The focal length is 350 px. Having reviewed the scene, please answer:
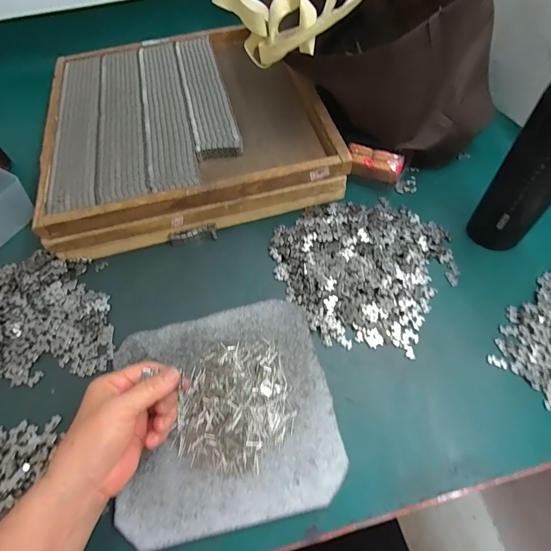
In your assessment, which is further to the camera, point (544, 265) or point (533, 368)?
point (544, 265)

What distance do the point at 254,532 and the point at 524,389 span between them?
29.6 centimetres

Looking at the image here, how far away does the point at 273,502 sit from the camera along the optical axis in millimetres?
311

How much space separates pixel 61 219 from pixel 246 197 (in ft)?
0.723

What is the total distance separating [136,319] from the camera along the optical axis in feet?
1.408

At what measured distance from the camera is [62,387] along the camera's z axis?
0.383 meters

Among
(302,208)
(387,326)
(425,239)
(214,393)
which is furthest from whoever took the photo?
(302,208)

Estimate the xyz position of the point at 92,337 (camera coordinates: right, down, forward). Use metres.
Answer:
(-0.215, 0.074, 0.407)

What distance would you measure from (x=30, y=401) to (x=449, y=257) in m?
0.517

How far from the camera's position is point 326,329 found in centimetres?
39.6

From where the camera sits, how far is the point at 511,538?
81.4 centimetres

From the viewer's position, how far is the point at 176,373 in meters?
0.317

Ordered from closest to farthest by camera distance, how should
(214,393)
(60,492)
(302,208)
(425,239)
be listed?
(60,492), (214,393), (425,239), (302,208)

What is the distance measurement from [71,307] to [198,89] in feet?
1.220

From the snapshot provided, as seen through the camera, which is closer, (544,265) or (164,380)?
(164,380)

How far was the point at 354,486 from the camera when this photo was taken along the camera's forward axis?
32.4 cm

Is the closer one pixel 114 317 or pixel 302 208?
pixel 114 317

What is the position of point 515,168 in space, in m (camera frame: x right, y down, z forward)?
(0.252, -0.113, 0.368)

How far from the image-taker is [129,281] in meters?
0.458

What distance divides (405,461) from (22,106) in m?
1.068

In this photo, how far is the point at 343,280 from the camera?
0.410 meters

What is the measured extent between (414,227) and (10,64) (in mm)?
928

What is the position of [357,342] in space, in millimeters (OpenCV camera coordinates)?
(92, 76, 392)
